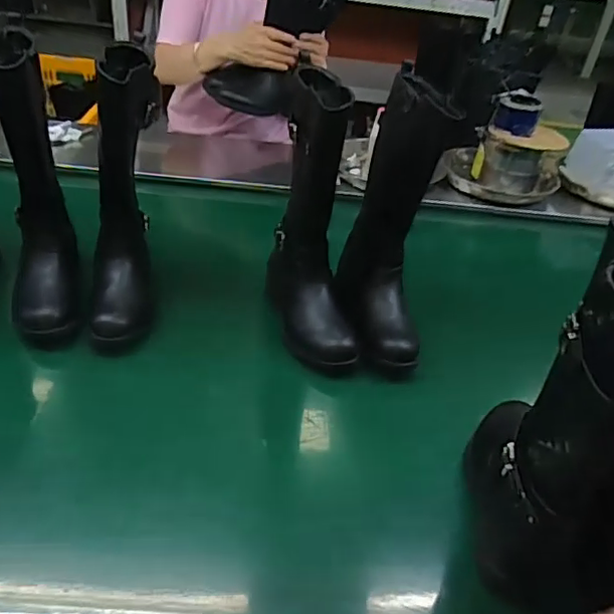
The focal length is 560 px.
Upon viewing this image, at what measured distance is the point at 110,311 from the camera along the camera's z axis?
28.26 inches

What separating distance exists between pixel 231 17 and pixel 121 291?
86.0cm

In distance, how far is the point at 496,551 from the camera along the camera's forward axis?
49.2cm

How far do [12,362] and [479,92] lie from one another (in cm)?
117.8

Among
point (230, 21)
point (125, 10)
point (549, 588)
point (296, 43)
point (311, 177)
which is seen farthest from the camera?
point (125, 10)

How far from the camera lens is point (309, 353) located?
0.718 m

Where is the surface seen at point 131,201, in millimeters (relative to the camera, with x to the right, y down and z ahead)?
(-232, -139, 736)

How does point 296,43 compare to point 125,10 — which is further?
point 125,10

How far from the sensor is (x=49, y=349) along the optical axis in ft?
2.396

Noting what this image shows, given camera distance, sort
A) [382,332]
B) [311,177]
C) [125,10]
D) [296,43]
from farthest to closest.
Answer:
[125,10] > [296,43] > [382,332] > [311,177]

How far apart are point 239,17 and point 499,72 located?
62.5cm

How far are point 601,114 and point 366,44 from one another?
2.560ft

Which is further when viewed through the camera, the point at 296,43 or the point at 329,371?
the point at 296,43

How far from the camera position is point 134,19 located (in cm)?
246.7

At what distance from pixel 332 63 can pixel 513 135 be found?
0.577m

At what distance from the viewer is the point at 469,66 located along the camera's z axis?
1.371 meters

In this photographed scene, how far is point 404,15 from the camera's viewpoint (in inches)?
72.96

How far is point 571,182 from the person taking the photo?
124.6 centimetres

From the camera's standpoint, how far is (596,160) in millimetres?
1214

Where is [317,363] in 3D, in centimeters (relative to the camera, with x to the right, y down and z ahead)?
(1.3, 7.2, 71.5)

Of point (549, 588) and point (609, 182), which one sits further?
point (609, 182)

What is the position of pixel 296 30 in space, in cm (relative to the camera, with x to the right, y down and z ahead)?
(-2.0, -54.9, 112.6)

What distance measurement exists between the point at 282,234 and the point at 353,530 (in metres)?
0.390
